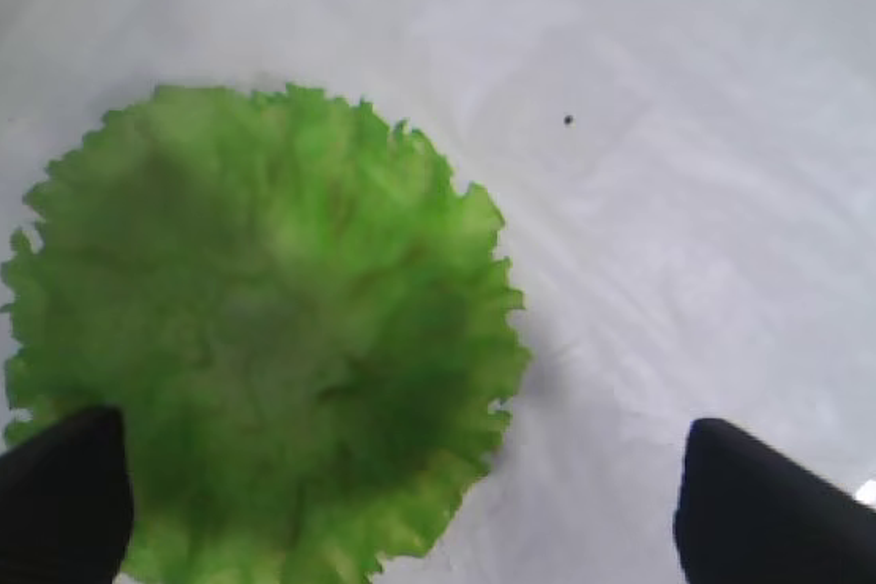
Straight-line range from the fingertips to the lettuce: 0.059 m.
